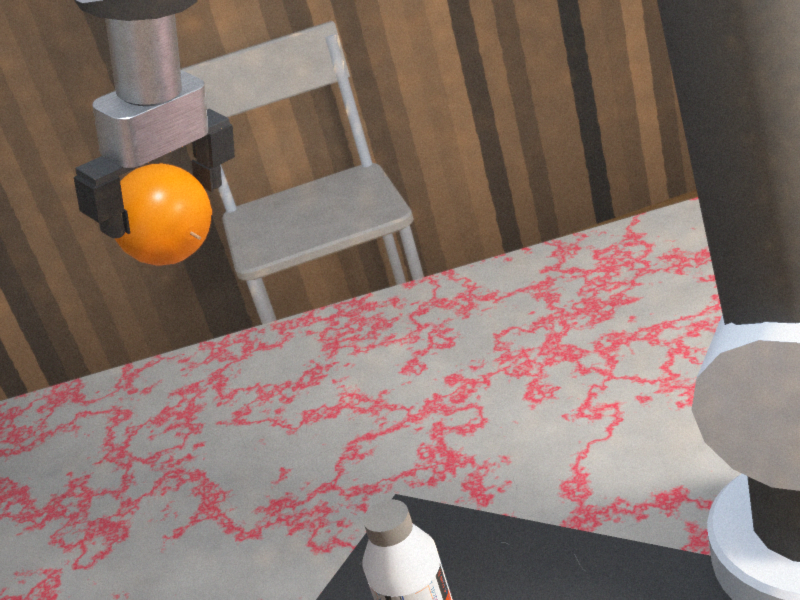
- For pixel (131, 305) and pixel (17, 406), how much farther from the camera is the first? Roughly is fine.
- 1.82 m more distance.
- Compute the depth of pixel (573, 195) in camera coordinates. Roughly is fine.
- 3.18 m, roughly.
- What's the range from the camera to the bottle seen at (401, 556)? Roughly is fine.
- 0.68 m or so.
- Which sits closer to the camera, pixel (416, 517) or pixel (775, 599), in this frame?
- Pretty sure it's pixel (775, 599).
